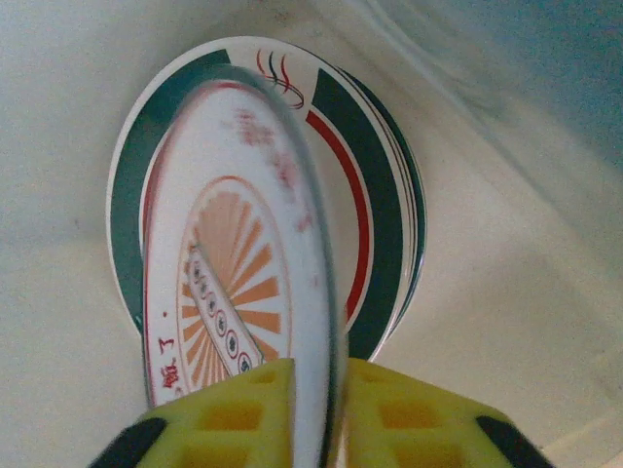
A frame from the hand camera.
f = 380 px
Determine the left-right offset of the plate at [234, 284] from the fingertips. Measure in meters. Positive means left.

+0.033

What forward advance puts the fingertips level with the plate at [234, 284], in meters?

0.062

